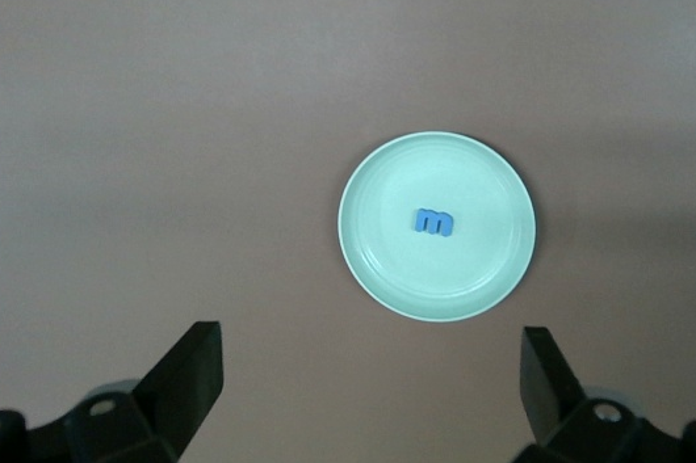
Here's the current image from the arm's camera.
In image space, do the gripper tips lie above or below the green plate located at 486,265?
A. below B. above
A.

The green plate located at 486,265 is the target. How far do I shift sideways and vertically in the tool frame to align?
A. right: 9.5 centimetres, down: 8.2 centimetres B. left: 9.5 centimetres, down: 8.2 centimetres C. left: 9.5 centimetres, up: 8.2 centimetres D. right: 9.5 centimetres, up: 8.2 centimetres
A.

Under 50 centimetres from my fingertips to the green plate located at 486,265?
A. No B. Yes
B.

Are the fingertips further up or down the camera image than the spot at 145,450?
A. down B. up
B.

